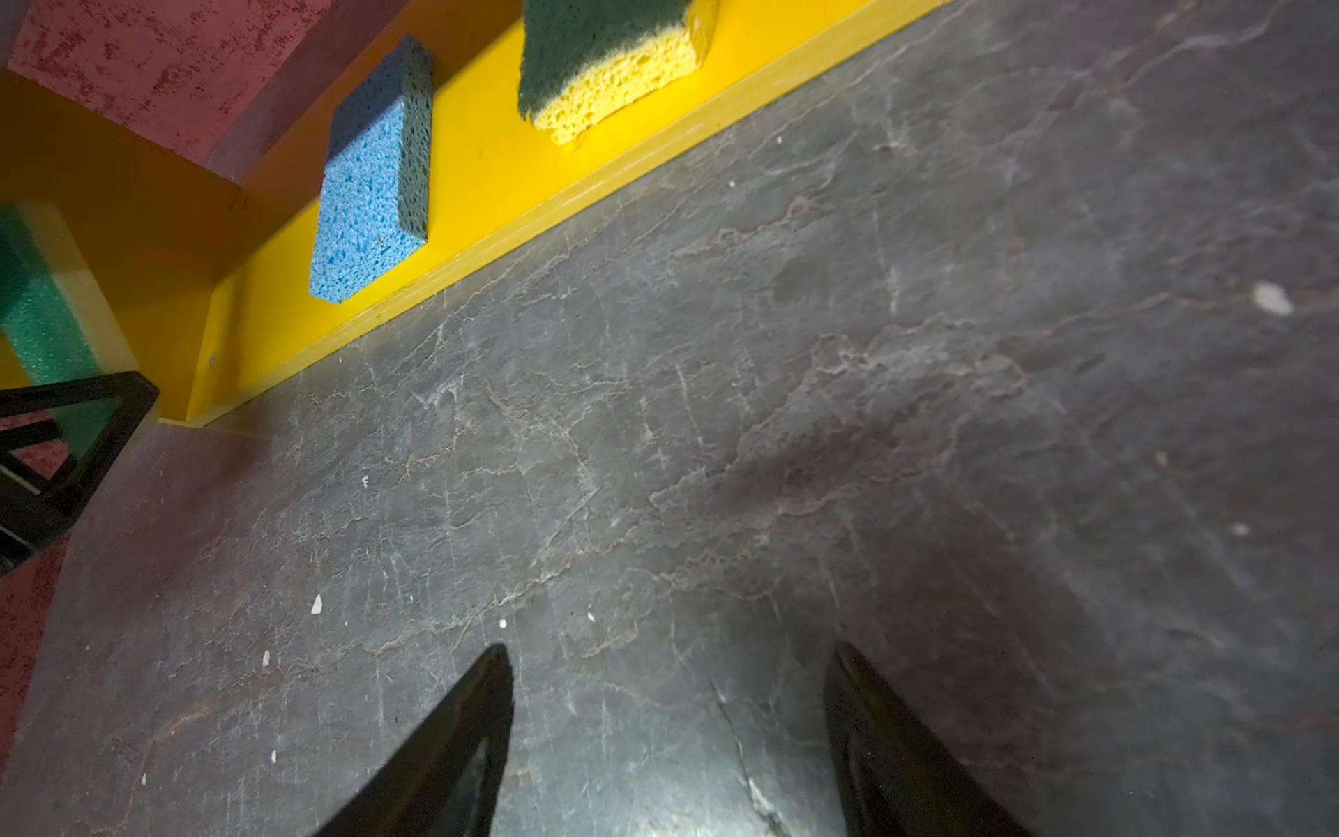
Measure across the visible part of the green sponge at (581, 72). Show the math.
Actual size ≈ 5.8 cm
Opposite edges: (522, 72), (689, 72)
Size in pixels = 689 - 522 = 167 px
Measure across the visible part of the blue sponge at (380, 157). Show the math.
Actual size ≈ 12.2 cm
Opposite edges: (364, 286), (395, 48)
Size in pixels = sqrt((395 - 364)^2 + (286 - 48)^2) = 240 px
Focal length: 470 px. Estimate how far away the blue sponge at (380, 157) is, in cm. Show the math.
Depth = focal length * actual size / size in pixels = 470 * 12.2 / 240 = 23.9 cm
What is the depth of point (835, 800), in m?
0.103
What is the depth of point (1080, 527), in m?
0.092
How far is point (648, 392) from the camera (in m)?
0.153
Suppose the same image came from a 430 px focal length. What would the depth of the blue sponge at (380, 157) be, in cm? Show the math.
Depth = focal length * actual size / size in pixels = 430 * 12.2 / 240 = 21.9 cm
